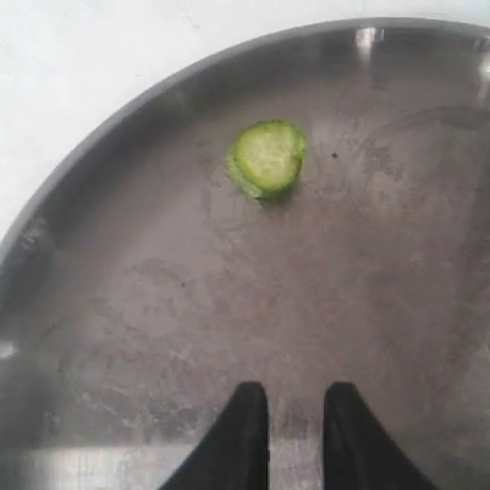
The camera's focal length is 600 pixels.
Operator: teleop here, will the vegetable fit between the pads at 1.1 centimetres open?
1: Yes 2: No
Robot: 2: No
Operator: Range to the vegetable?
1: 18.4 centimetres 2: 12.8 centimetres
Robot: 1: 18.4 centimetres
